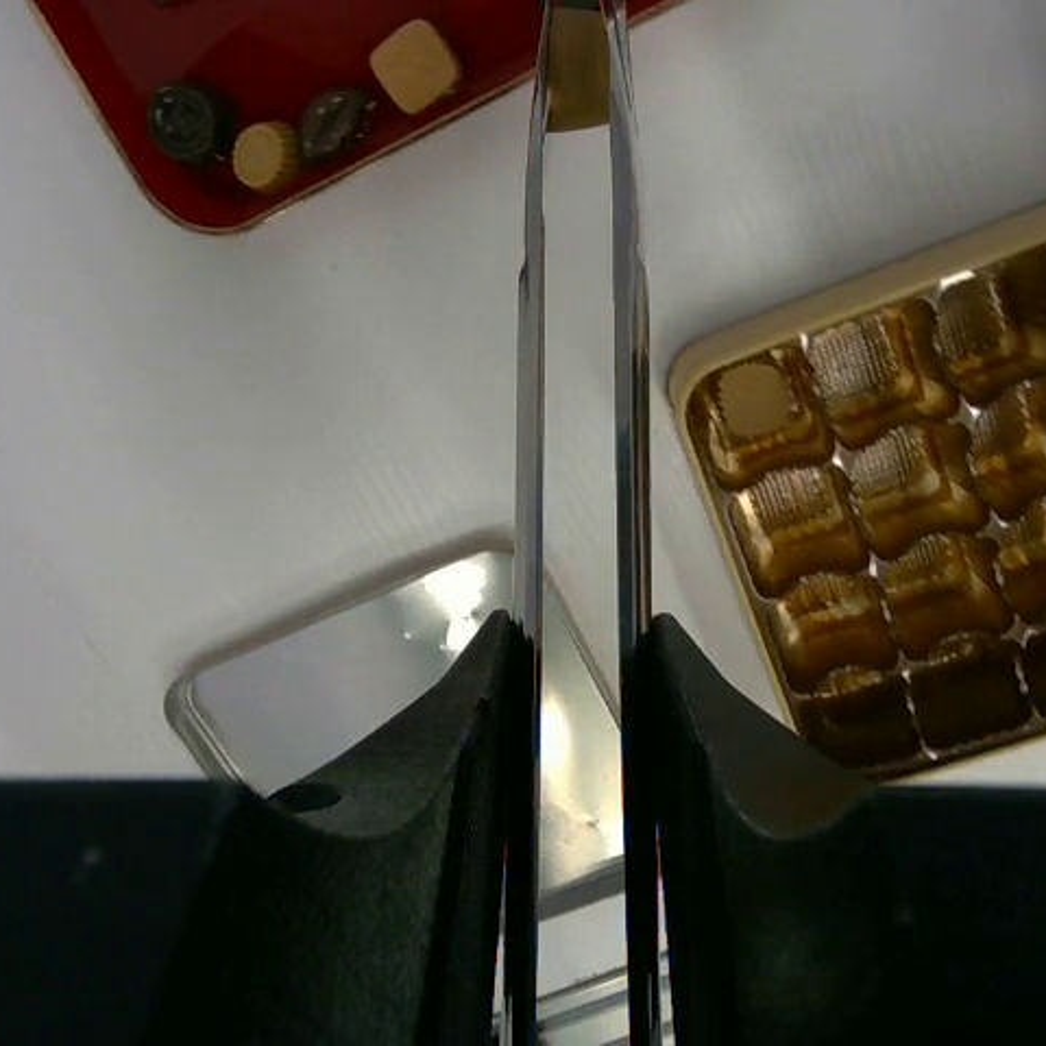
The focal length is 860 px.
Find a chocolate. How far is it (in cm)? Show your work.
Position in the image: (341, 120)
Edges: (301, 141), (368, 100)
Span in pixels = √((368 − 301)² + (141 − 100)²) = 79 px
Physical span ≈ 2.7 cm
Distance = focal length × physical span / span in pixels = 860 × 2.7 / 79 = 29.4 cm
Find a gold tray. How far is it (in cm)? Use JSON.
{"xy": [883, 290], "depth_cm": 27.6}
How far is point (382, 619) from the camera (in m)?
0.371
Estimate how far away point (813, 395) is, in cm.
30.8
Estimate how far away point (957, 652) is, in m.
0.350
